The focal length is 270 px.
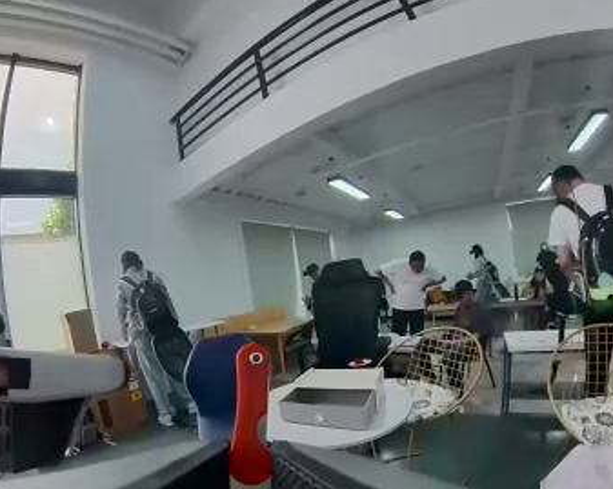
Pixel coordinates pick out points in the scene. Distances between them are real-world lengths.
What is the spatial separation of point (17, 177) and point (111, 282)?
169.1cm

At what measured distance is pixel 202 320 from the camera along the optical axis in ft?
10.839

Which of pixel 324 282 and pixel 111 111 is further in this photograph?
pixel 111 111

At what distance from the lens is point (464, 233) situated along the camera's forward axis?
18.292ft

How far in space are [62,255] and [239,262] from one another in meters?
2.393

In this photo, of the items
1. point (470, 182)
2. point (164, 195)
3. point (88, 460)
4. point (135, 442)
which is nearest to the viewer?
point (88, 460)

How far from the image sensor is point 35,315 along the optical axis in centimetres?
198.3

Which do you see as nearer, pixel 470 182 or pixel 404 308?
pixel 404 308

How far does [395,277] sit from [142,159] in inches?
134.50

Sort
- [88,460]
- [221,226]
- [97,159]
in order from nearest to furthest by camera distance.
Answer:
[88,460] → [97,159] → [221,226]

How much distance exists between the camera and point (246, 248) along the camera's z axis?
427.8 centimetres

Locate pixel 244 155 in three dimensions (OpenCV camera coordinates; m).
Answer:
(-0.575, -0.878, 2.645)

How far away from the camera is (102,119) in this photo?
2812mm

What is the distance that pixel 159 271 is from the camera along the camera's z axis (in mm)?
3005

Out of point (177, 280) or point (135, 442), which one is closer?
point (135, 442)

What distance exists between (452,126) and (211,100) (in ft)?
9.096

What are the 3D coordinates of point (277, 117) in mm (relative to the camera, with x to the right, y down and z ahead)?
(-231, -1141, 2435)

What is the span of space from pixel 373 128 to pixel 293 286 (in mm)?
3003

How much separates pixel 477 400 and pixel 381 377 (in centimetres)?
221.3

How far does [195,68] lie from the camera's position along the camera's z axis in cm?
353.4

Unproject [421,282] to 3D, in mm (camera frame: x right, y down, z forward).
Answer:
(1327, 400, 3116)

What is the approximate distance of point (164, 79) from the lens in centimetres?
365.5

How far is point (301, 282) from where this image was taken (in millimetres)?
5183
